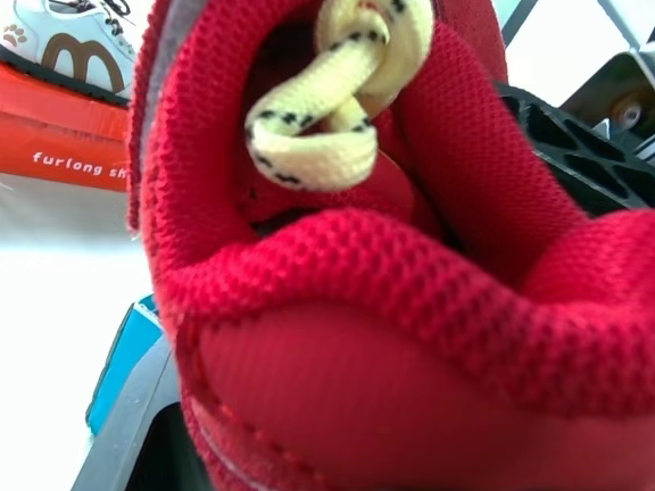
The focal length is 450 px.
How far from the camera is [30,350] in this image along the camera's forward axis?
207mm

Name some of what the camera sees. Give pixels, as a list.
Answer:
- thick cream lace (336, 97)

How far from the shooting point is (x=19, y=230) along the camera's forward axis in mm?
264

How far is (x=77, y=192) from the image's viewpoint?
1.057 ft

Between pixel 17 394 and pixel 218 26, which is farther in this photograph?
pixel 17 394

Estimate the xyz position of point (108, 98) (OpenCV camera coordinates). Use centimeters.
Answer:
(-13.7, -9.2, 28.2)

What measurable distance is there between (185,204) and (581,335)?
46 mm

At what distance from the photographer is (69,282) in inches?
9.94

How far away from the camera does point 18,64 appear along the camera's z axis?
250 mm

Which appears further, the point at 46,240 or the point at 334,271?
the point at 46,240

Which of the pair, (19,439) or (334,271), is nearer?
(334,271)

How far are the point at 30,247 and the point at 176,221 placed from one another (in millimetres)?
256

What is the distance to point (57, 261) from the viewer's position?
0.260m

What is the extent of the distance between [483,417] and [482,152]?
3.3 cm

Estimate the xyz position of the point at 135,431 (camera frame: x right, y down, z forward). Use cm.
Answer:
(-2.9, 2.8, 6.6)

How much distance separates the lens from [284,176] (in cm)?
5.5

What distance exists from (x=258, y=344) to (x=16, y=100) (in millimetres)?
271

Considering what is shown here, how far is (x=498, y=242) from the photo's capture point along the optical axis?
0.062 meters
